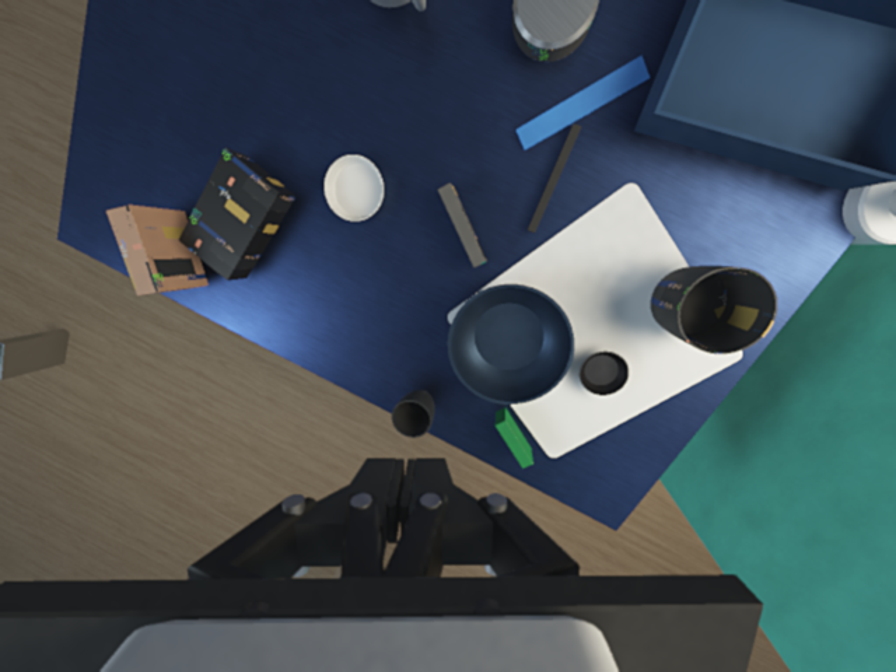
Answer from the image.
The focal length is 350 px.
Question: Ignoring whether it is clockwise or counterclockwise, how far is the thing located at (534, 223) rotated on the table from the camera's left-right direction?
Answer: 69°

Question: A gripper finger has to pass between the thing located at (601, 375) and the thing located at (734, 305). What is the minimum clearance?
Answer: 5.8 centimeters

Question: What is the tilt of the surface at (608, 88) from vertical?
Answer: 90°

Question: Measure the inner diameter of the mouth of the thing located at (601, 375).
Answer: 5.9 centimeters

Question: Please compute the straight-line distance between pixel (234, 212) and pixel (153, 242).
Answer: 11.2 centimeters

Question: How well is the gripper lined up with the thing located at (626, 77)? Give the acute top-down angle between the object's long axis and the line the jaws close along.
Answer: 28°

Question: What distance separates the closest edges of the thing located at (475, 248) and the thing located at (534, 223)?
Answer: 6.1 centimeters

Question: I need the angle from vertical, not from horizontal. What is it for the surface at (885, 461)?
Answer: 0°

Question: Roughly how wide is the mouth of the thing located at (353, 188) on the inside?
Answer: 7.5 centimeters

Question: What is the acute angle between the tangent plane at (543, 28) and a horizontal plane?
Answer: 0°

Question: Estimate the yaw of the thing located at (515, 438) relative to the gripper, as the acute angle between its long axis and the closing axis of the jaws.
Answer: 57°

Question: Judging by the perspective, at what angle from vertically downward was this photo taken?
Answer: 16°

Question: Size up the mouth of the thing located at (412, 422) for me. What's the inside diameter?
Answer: 5.1 centimeters

